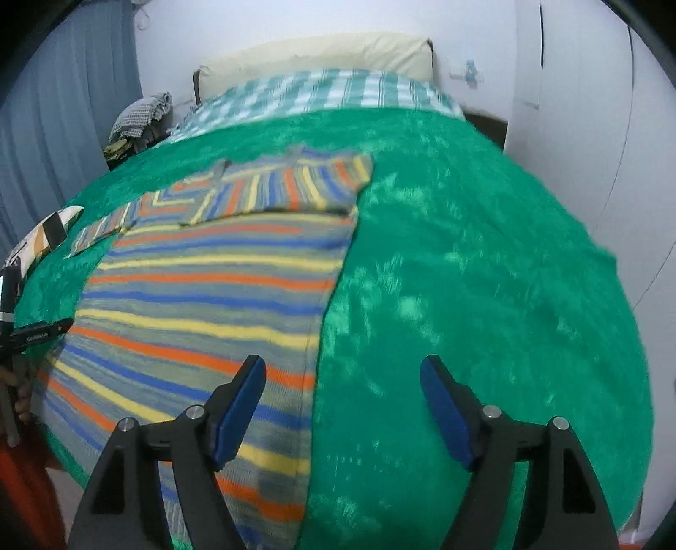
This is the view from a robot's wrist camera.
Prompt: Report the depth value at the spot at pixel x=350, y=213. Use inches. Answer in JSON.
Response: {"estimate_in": 10.4}

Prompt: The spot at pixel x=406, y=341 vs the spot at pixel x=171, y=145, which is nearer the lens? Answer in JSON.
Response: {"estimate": "spot at pixel x=406, y=341"}

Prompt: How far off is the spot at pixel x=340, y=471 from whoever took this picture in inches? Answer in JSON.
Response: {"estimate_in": 4.5}

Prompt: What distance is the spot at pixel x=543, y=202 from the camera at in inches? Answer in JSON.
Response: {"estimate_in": 11.0}

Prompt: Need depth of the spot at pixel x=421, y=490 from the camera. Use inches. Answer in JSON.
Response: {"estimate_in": 4.0}

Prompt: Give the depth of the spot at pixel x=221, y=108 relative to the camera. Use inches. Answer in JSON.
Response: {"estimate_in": 45.4}

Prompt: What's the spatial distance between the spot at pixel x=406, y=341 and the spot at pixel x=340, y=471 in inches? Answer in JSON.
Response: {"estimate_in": 3.6}

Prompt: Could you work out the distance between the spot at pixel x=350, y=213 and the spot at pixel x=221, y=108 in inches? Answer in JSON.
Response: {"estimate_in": 59.8}

